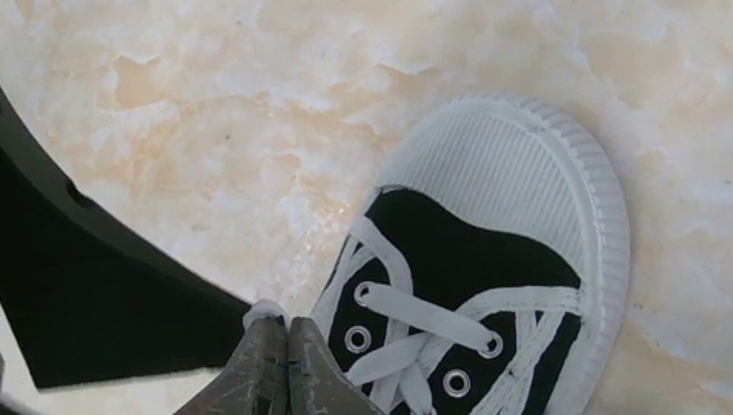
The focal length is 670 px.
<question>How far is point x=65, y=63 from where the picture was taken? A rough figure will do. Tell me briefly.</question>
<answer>Seen from the camera, point x=65, y=63 lies at a depth of 0.37 metres.</answer>
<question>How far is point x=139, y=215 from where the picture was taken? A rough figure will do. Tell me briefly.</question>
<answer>Seen from the camera, point x=139, y=215 lies at a depth of 0.33 metres.</answer>
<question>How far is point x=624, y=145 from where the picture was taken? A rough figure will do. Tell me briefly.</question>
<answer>Seen from the camera, point x=624, y=145 lies at a depth of 0.25 metres.</answer>
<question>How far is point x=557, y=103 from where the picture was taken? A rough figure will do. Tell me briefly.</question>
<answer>Seen from the camera, point x=557, y=103 lies at a depth of 0.26 metres.</answer>
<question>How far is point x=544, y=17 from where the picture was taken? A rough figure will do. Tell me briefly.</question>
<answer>Seen from the camera, point x=544, y=17 lies at a depth of 0.27 metres.</answer>
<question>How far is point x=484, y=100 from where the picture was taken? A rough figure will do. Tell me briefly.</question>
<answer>Seen from the camera, point x=484, y=100 lies at a depth of 0.23 metres.</answer>
